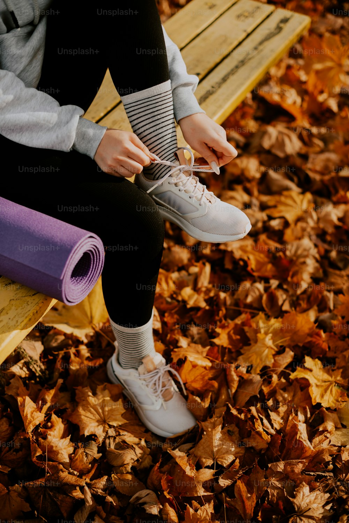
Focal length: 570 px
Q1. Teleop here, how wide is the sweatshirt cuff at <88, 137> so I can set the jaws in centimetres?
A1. Roughly 6.5 cm

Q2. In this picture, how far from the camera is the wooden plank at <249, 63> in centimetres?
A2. Roughly 161.0 cm

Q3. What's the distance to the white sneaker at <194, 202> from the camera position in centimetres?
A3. Roughly 115.4 cm

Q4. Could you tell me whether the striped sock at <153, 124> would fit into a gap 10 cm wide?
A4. Yes

